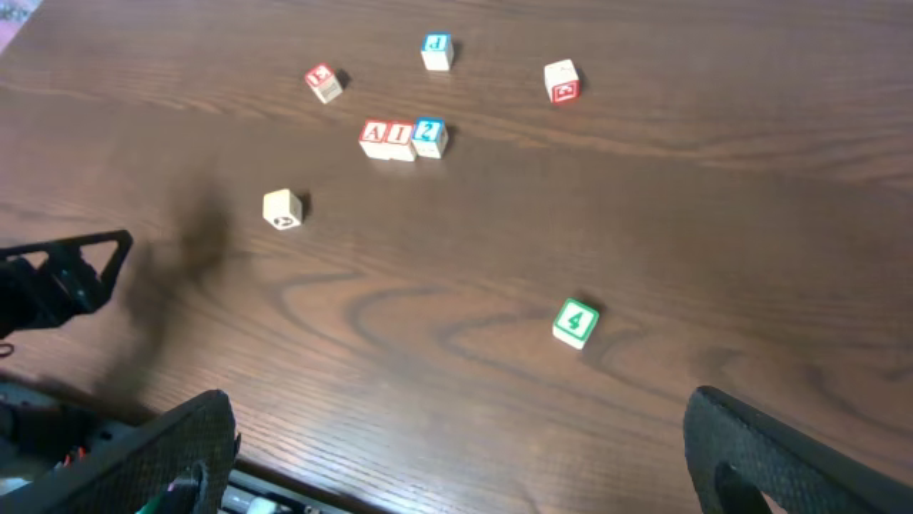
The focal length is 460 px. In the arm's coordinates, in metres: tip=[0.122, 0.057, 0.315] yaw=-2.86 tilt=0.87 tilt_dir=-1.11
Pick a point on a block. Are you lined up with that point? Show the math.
Block: pixel (578, 316)
Spot straight below the gripper: (533, 454)
Gap right in the image ≈ 0.046 m
Gap up in the image ≈ 0.108 m
Image right, in the arm's axes = (cos(yaw), sin(yaw)) = (cos(-2.86), sin(-2.86)) = (-0.961, -0.278)
Image up, in the arm's axes = (-sin(yaw), cos(yaw)) = (0.278, -0.961)
Move = gap right × image right + gap up × image up = 0.046 × (-0.961, -0.278) + 0.108 × (0.278, -0.961) = (-0.014, -0.117) m
New position = tip + move = (0.122, 0.057) + (-0.014, -0.117) = (0.108, -0.060) m
Distance to move = √((-0.014)² + (-0.117)²) = 0.118 m
Lined up (within 0.02 m)? 0.118 ≥ 0.02, so no
